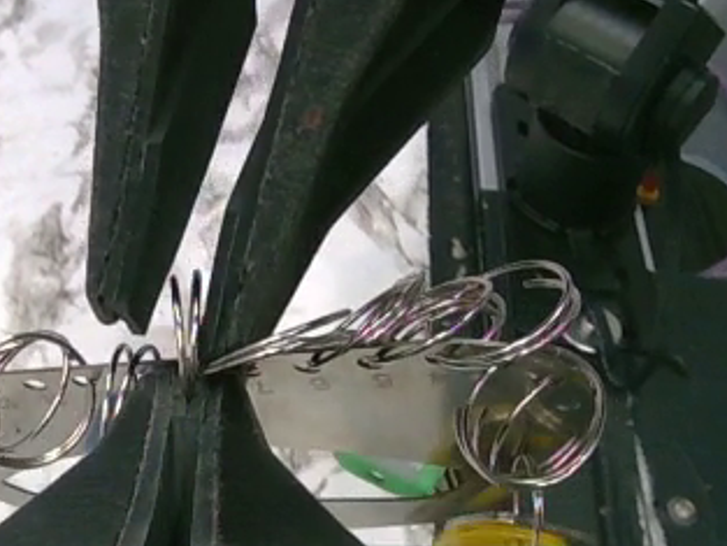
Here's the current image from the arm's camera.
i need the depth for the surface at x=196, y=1 About 12.4 centimetres
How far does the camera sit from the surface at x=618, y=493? About 42.0 centimetres
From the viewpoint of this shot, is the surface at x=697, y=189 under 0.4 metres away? No
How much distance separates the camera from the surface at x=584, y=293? About 48.7 centimetres
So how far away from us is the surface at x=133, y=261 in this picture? About 12.7 centimetres
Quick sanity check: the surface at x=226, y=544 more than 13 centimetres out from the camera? No
